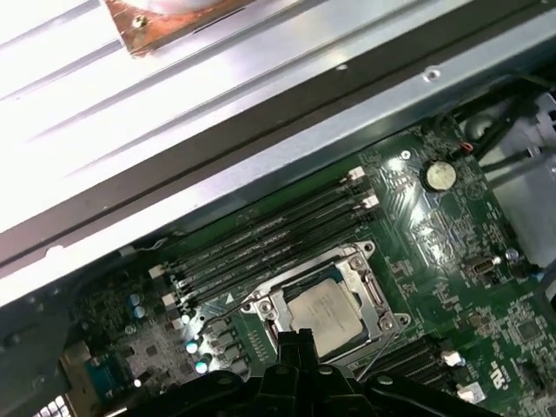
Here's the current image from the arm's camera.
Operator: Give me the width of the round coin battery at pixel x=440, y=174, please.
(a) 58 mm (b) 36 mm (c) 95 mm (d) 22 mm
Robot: (d) 22 mm
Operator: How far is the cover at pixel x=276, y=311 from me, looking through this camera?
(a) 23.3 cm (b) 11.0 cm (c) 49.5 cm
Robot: (a) 23.3 cm
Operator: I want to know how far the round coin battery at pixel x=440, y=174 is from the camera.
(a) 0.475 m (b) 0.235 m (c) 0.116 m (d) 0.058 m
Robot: (b) 0.235 m
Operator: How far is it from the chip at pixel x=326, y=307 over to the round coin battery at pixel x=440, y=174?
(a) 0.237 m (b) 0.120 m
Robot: (b) 0.120 m
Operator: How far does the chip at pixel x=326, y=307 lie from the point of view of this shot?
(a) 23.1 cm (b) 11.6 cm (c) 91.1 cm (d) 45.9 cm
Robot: (a) 23.1 cm
